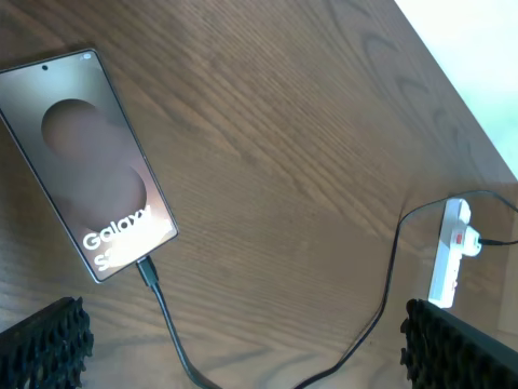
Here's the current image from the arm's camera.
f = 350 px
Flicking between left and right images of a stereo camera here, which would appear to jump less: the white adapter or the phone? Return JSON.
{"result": "the white adapter"}

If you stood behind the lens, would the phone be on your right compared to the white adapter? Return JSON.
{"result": "no"}

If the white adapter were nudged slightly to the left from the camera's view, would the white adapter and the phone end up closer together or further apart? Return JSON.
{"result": "closer together"}

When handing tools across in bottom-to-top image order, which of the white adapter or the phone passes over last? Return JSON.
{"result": "the phone"}

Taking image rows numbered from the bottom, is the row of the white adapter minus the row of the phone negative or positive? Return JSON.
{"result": "negative"}

